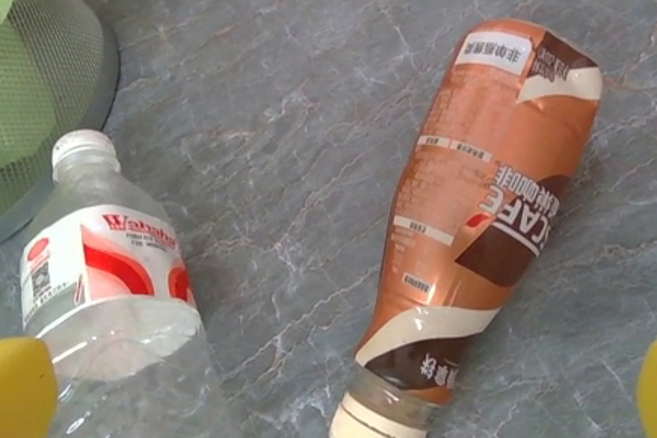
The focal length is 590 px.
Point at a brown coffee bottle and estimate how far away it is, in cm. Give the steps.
Position in the image: (490, 240)
Edge pixels: (389, 220), (520, 277)
Span in the image = sqrt((520 - 389)^2 + (277 - 220)^2) = 143 px
Real span ≈ 4.9 cm
Distance from the camera = focal length * real span / span in the image = 590 * 4.9 / 143 = 20.2 cm
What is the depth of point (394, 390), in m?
0.196
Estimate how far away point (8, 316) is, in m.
0.325
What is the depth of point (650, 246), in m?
0.221
